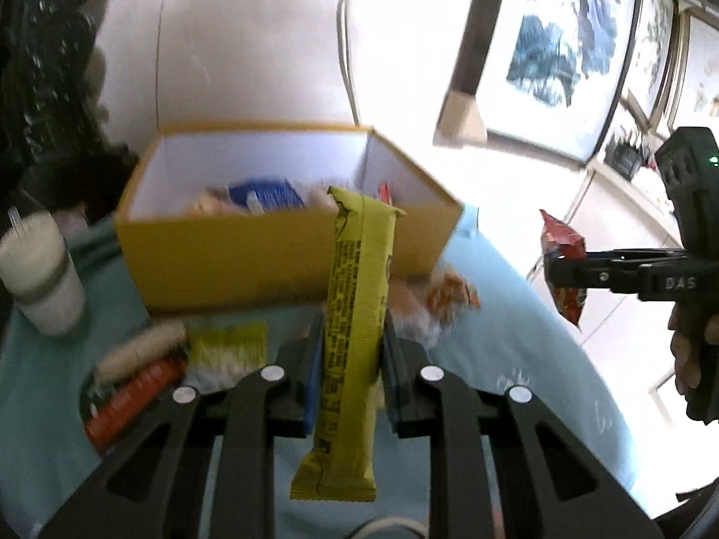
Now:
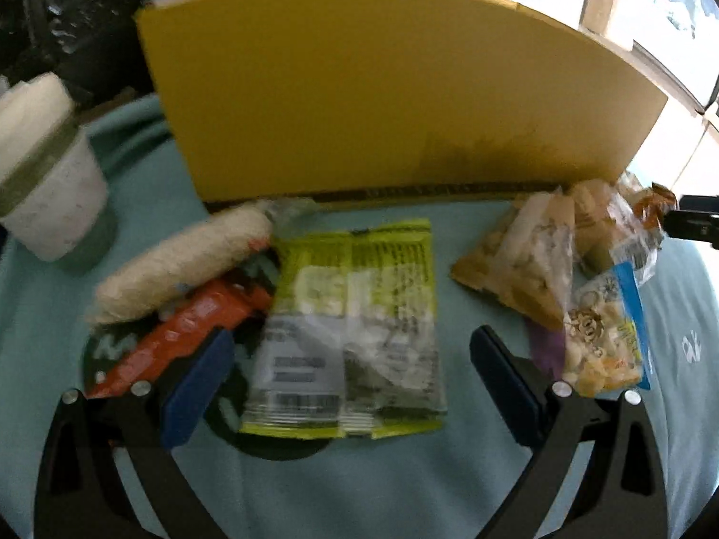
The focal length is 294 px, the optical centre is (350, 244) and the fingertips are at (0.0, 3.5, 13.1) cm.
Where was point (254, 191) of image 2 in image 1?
[176, 303]
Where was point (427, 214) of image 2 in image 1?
[269, 317]
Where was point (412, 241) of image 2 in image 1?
[255, 335]
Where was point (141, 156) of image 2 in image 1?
[99, 267]
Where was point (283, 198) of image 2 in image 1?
[194, 312]
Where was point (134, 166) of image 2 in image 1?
[95, 274]
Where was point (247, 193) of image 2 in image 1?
[171, 304]
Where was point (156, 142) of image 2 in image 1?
[108, 257]
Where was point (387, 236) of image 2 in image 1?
[242, 332]
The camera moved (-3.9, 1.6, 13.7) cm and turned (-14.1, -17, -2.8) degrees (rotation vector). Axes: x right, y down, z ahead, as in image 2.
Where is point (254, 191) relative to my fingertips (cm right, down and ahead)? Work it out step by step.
In image 1: (176, 303)
Lens distortion: too large to triangulate
Depth ~ 14.2 cm
Right of the camera ~ -4.8 cm
Down from the camera ~ -2.7 cm
From the fingertips = (right, down, depth) - fingertips = (-4.8, -2.7, 14.2) - (0.0, 3.5, 13.1) = (-4.8, -6.2, 1.1) cm
Would the fingertips close on that exact spot? no
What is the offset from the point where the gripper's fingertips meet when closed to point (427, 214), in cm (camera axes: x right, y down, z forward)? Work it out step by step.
In image 1: (269, 317)
Lens distortion: too large to triangulate
Depth ~ 16.6 cm
Right of the camera ~ 4.5 cm
Down from the camera ~ -1.8 cm
From the fingertips = (right, down, depth) - fingertips = (4.5, -1.8, 16.6) - (0.0, 3.5, 13.1) = (4.5, -5.3, 3.5) cm
Would the fingertips close on that exact spot? no
